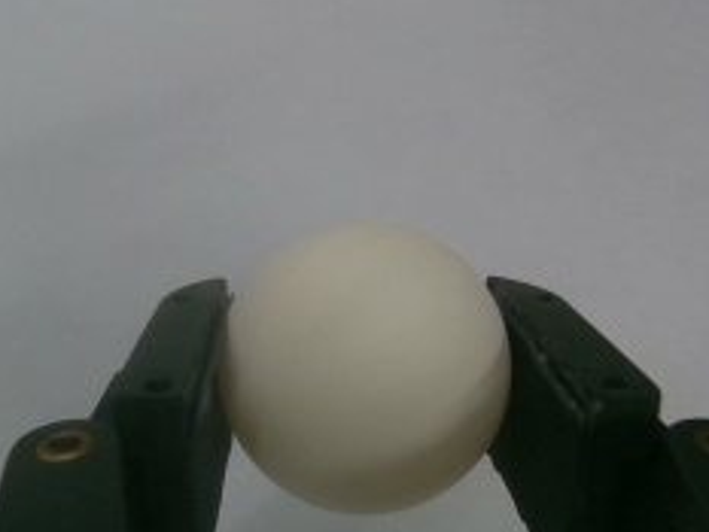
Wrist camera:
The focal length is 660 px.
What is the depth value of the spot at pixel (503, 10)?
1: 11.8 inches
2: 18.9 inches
1
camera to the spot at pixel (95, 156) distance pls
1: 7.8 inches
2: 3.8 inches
1
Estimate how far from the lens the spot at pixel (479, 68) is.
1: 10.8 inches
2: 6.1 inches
1
